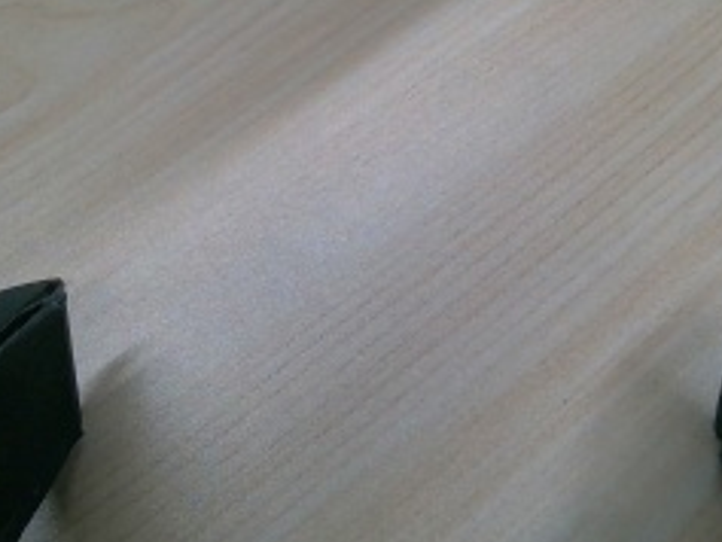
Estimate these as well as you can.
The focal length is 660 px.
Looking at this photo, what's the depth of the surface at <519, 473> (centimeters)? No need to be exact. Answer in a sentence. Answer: It's 10 cm away.
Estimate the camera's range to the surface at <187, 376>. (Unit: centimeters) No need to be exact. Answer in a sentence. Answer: It's roughly 10 cm from the lens.
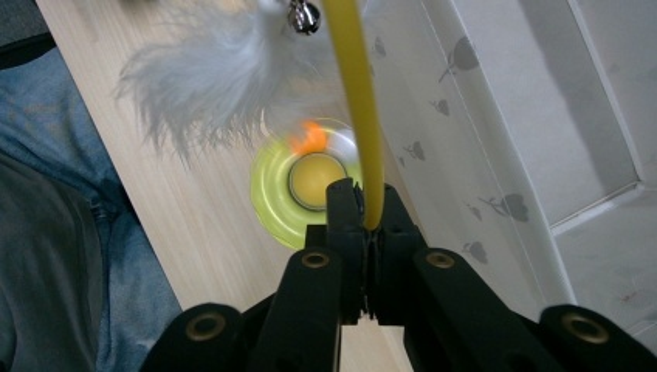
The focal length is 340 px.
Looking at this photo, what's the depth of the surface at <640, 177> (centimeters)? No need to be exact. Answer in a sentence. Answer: It's 40 cm away.
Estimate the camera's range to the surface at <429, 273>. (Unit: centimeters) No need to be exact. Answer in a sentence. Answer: It's roughly 7 cm from the lens.
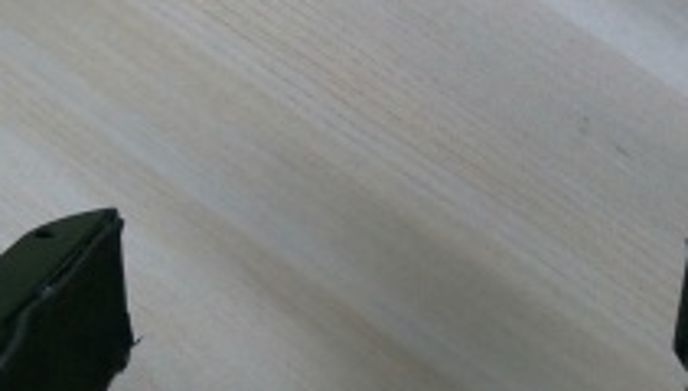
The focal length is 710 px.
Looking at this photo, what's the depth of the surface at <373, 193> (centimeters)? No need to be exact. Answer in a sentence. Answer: It's 16 cm away.
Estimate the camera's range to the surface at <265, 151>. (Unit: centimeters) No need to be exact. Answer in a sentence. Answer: It's roughly 16 cm from the lens.
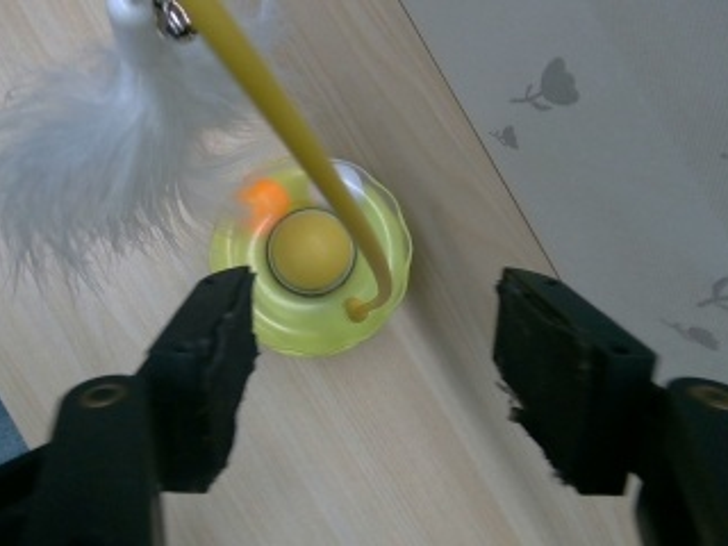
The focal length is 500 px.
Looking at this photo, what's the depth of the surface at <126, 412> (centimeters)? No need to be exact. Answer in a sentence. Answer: It's 6 cm away.
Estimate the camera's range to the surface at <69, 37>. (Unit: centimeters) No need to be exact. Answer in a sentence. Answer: It's roughly 25 cm from the lens.
